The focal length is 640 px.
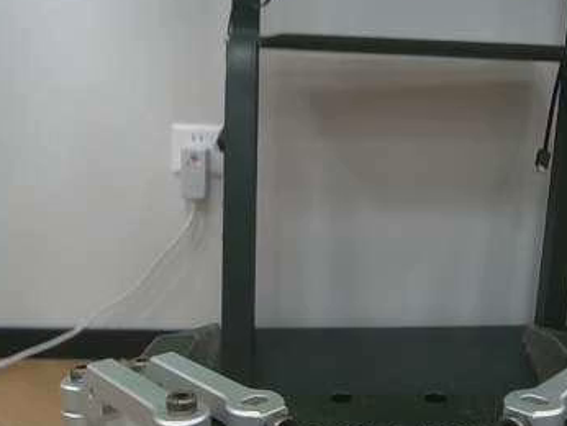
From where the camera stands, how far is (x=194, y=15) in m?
1.05

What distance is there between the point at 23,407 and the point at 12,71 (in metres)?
0.54

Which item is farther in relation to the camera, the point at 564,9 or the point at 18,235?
the point at 18,235

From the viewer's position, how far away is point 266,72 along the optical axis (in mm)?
1070

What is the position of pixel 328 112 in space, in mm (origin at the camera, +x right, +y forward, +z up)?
(77, 1084, 171)

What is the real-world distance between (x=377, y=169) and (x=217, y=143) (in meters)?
0.28

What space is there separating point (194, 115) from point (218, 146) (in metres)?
0.08

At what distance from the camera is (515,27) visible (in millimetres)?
1043

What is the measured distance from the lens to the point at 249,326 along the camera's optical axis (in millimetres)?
839

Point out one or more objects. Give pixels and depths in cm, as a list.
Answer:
- TV stand [423, 203]: 112.2 cm

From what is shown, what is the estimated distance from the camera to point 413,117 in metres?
1.08

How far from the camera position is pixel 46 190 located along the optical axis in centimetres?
112.7

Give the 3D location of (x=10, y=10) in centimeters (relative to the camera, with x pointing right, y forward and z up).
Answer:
(-43.4, 105.1, 32.4)

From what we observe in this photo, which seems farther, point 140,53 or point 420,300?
point 420,300

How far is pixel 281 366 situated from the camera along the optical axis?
3.304ft

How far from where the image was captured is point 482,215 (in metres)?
1.12

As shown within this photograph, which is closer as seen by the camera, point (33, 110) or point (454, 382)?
point (454, 382)

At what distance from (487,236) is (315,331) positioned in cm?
35.2
